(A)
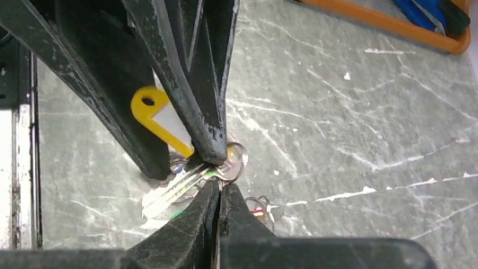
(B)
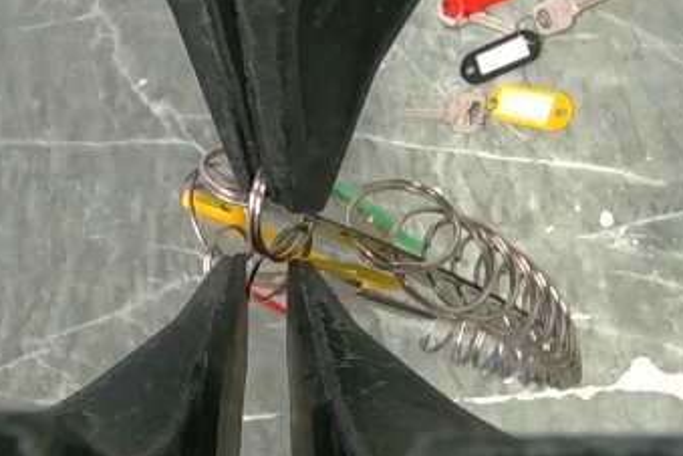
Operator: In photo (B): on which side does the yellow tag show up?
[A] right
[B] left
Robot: A
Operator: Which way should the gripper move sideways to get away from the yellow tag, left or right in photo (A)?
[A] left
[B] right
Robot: B
